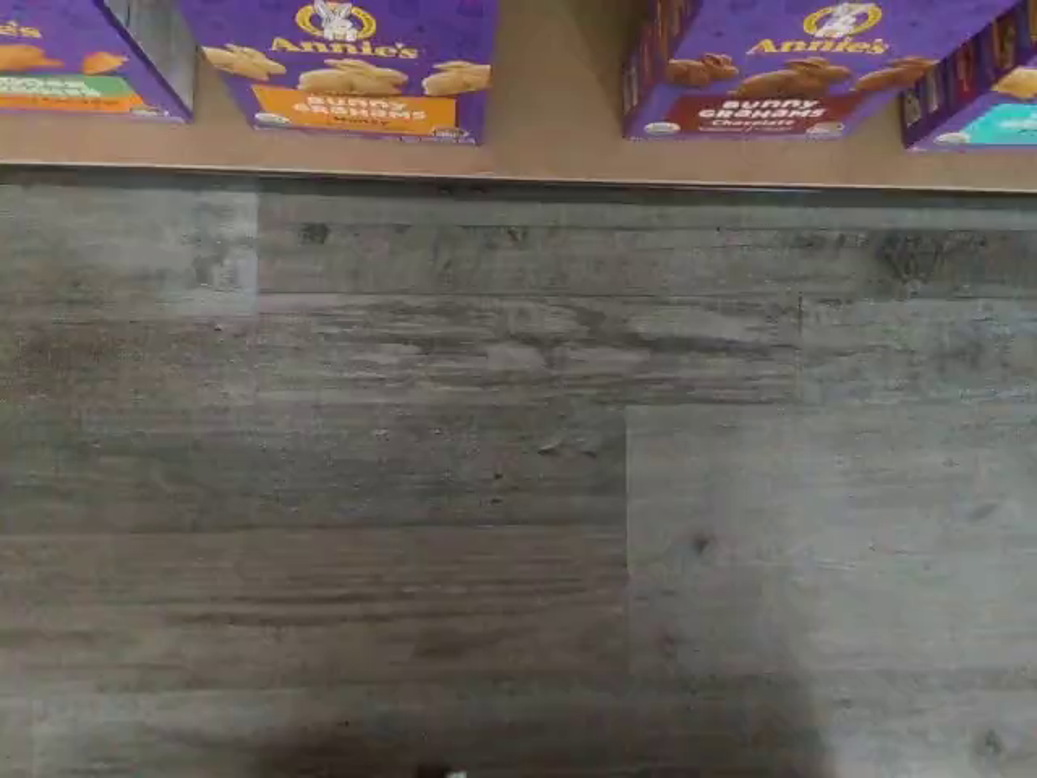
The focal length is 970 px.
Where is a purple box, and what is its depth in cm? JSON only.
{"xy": [376, 68], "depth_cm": 47.3}
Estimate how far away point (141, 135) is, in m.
0.58
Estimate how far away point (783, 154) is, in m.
0.62
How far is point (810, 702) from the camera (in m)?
0.67
